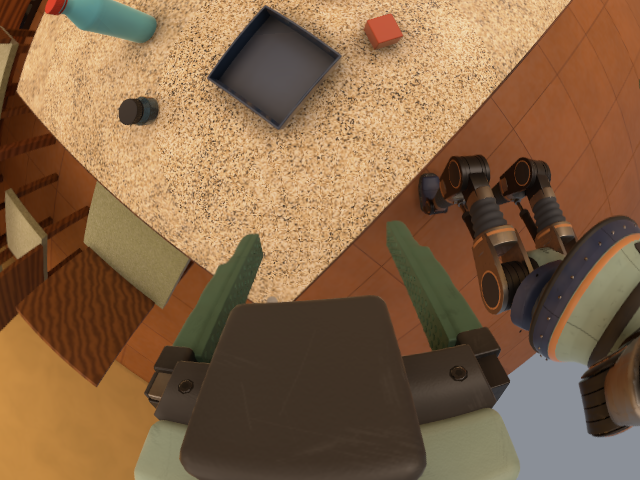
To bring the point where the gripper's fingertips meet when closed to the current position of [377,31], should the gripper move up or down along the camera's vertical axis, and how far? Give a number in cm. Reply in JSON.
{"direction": "up", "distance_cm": 28.5}

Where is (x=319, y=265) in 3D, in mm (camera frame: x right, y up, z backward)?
(-1, -47, -486)

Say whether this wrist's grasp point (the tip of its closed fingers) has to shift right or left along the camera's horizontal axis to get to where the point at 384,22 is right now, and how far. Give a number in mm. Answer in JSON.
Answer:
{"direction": "right", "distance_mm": 87}

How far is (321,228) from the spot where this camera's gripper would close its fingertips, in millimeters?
286

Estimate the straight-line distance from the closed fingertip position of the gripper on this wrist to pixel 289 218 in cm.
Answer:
28.6

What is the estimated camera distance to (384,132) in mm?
380

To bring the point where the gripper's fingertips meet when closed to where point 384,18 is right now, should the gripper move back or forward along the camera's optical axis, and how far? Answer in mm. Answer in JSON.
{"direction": "forward", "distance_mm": 100}

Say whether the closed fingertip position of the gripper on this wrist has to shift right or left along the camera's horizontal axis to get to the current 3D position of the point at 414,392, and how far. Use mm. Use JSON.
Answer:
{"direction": "right", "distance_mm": 19}

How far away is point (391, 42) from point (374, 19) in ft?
0.146

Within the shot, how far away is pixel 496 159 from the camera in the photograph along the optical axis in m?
1.061

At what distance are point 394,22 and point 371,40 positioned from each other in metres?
0.046

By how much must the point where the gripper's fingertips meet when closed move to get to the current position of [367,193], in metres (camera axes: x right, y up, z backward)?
(0.075, 0.075, -0.255)

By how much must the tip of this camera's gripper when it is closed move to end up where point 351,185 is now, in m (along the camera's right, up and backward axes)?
(0.049, 0.087, -0.250)

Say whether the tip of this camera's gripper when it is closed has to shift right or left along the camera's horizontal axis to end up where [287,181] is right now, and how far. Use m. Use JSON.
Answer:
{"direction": "left", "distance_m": 0.055}

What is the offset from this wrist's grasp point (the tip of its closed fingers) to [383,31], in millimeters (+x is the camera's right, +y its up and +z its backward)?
(85, 286, -110)

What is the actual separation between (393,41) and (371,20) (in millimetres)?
46

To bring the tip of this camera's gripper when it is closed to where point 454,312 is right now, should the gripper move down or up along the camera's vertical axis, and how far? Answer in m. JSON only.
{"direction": "down", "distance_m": 0.026}

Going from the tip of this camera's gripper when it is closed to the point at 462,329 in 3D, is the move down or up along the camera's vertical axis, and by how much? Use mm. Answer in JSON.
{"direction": "down", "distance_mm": 30}

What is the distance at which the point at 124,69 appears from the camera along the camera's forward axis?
325 millimetres

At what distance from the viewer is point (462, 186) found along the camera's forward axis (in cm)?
69.3
